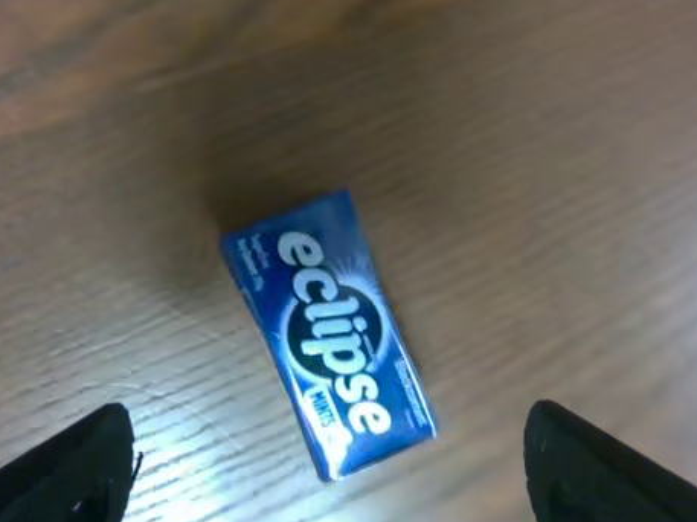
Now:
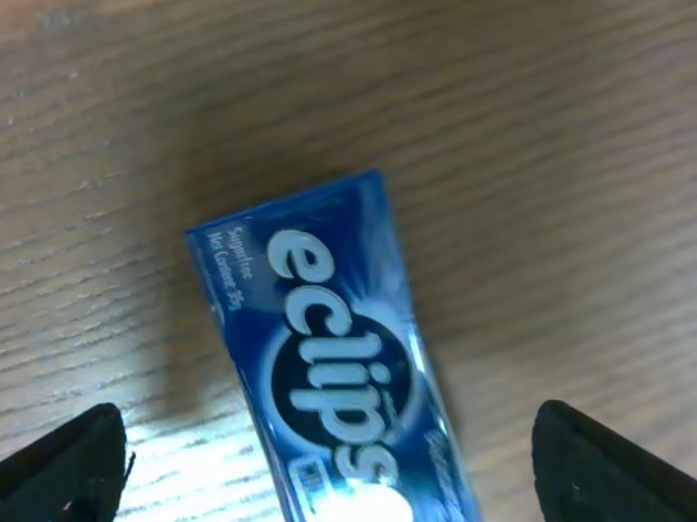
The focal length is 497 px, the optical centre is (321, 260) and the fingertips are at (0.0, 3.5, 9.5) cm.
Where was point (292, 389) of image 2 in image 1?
[302, 341]
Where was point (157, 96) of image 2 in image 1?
[183, 148]
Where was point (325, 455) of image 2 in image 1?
[328, 384]
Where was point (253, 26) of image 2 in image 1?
[248, 95]
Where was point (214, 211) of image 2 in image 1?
[235, 223]
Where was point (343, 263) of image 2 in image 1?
[329, 252]
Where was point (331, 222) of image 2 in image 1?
[319, 225]
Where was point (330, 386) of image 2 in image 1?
[327, 336]
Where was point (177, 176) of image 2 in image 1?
[201, 202]
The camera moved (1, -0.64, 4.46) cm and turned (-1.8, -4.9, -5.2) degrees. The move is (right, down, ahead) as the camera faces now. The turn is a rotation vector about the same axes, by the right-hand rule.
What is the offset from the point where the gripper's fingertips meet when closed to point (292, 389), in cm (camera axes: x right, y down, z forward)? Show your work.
Match in image 1: (302, 341)
Lens distortion: small
With the camera's turn undone = (302, 341) rotated by (1.8, 4.9, 5.2) degrees = (338, 325)
Shift in y = 325 − 389 = -64 px
Pixels from centre = 325 − 260 = 65 px
Depth = (focal length × move down − pixels from centre × move ahead) / shift = (497 × (-0.64) − 65 × 4.46) / (-64) = (-318.08 − 289.9) / (-64) = -607.98 / (-64) = 9.5 cm
Right of the camera = (x − centre x) × depth / focal length = (292 − 321) × 9.5 / 497 = -0.6 cm
Down from the camera = (y − centre y) × depth / focal length = (389 − 260) × 9.5 / 497 = 2.5 cm
Offset = (right, down, depth) − fingertips = (-0.6, 2.5, 9.5) − (0.0, 3.5, 9.5) = (-0.6, -1.0, 0.0) cm
Would closing now pinch that exact spot? yes
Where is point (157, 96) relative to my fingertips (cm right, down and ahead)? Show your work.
Match in image 1: (183, 148)
Lens distortion: small
With the camera's turn undone = (183, 148) rotated by (1.8, 4.9, 5.2) degrees = (238, 124)
Shift in x = 238 − 157 = 81 px
Pixels from centre = 238 − 321 = -83 px
Depth = (focal length × move right − pixels from centre × move ahead) / shift = (497 × 1 − (-83) × 4.46) / 81 = (497 − (-370.18)) / 81 = 867.18 / 81 = 10.7 cm
Right of the camera = (x − centre x) × depth / focal length = (157 − 321) × 10.7 / 497 = -3.5 cm
Down from the camera = (y − centre y) × depth / focal length = (96 − 260) × 10.7 / 497 = -3.5 cm
Offset = (right, down, depth) − fingertips = (-3.5, -3.5, 10.7) − (0.0, 3.5, 9.5) = (-3.5, -7.0, 1.2) cm
Would closing now pinch that exact spot? no
